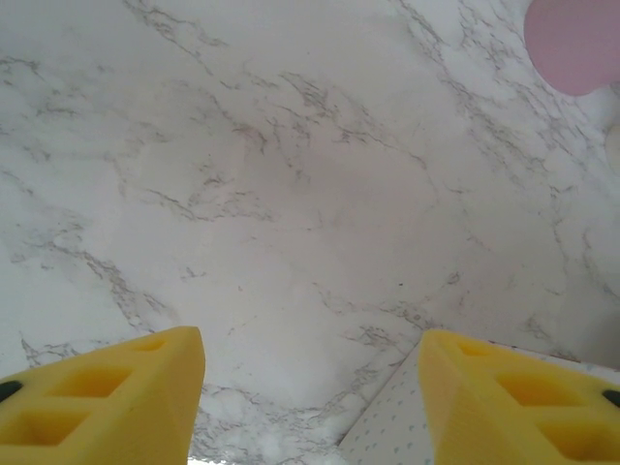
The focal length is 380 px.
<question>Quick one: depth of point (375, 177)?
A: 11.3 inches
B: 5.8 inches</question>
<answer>A</answer>
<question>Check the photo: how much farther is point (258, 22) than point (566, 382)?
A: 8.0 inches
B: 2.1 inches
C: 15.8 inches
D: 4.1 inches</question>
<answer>A</answer>
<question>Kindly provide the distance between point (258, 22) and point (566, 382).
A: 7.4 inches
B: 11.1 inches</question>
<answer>B</answer>
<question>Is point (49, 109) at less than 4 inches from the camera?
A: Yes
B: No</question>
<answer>B</answer>
